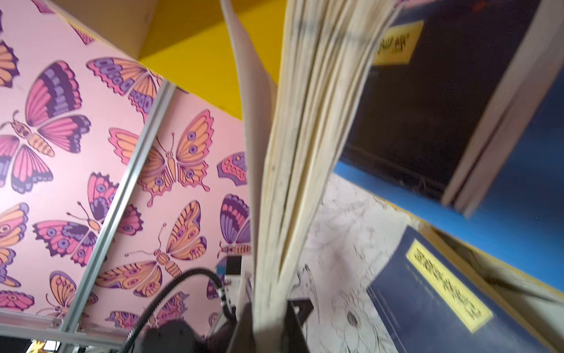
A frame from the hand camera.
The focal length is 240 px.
For the spot at pixel <176, 207> versus the spot at pixel <312, 42>, closer to the camera is the spot at pixel <312, 42>.
The camera depth at the spot at pixel <44, 121> is 48.8 centimetres.
The range from the camera to the spot at pixel <483, 63> is 16.0 centimetres.
Measured from the camera, the farther of the spot at pixel <358, 288> and the spot at pixel <68, 46> is the spot at pixel <68, 46>.
The vector from the spot at pixel <68, 46> to the spot at pixel <358, 288> has a length of 70.7 centimetres.
The 3D distance between the spot at pixel <552, 140> and the spot at pixel <312, 42> comes to 18.3 centimetres.
From the viewpoint of this photo, the spot at pixel <552, 140> is 16.0 centimetres away.
A string stretched from the spot at pixel <483, 63> to the spot at pixel <44, 121> would measure 71.8 centimetres.
